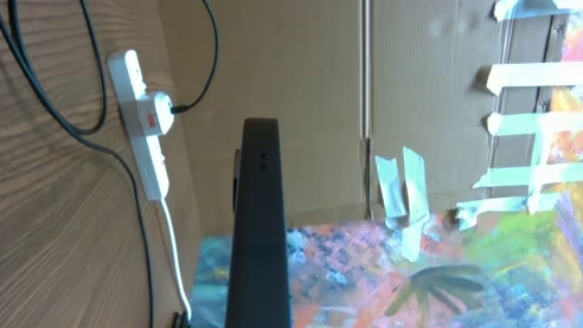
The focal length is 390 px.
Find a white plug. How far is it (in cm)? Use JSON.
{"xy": [145, 107], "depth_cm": 48.7}
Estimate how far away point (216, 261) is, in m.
1.093
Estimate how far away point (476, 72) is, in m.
0.883
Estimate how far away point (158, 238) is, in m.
0.598
